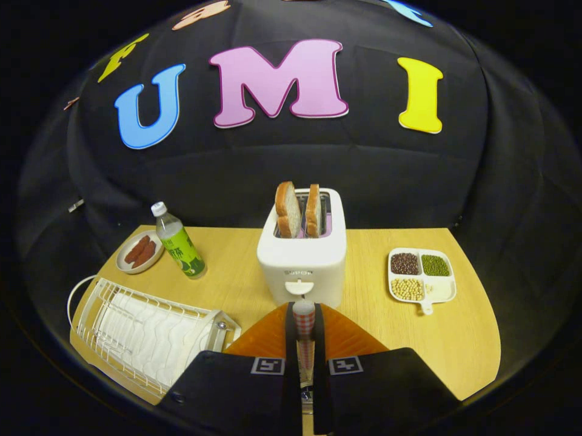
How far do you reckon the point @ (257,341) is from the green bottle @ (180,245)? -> Straight-line distance, the point @ (257,341) to the green bottle @ (180,245): 0.345 meters.
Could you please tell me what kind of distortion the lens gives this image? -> The image has a wide-angle, fisheye-like distortion with dark, curved edges.
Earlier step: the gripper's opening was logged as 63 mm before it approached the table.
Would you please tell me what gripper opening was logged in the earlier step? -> The gripper opening was logged as 63 mm.
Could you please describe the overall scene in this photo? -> A wrist or gripper camera looks over a light wooden table set against a black cloth backdrop decorated with colourful letters. On the table are a white toaster with two slices of bread, a bottle with a green label, a plate of brownish food, a white wire rack and a divided dish holding what look like beans or grains. The gripper's orange and black fingers are visible at the bottom.
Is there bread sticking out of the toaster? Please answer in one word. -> Yes
